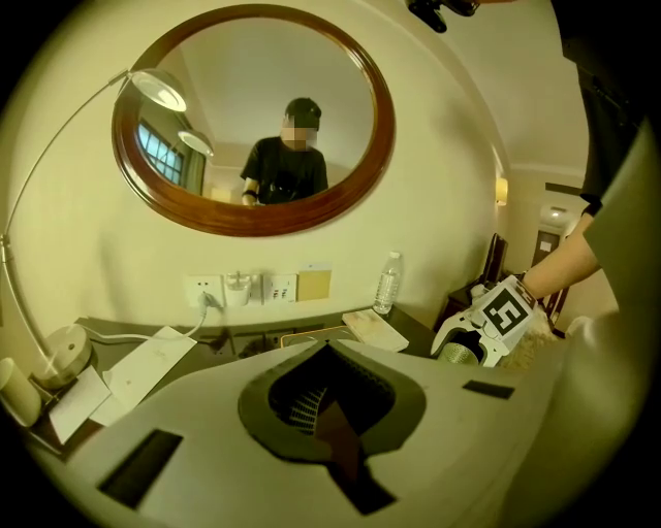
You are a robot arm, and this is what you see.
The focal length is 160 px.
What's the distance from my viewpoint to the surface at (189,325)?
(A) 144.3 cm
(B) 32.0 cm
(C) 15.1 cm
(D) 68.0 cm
B

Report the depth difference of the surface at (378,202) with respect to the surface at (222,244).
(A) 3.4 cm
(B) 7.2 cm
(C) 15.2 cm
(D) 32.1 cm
C

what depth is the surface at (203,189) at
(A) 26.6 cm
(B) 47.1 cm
A

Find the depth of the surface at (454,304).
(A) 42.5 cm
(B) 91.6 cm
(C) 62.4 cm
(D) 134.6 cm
B

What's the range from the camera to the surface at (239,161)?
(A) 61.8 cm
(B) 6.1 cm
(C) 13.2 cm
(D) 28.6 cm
D

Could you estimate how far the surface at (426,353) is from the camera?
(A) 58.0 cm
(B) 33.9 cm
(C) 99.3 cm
B

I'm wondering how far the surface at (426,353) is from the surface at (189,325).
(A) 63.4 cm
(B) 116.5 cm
A

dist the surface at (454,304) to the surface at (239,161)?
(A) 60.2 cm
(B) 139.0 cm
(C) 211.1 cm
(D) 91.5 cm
B

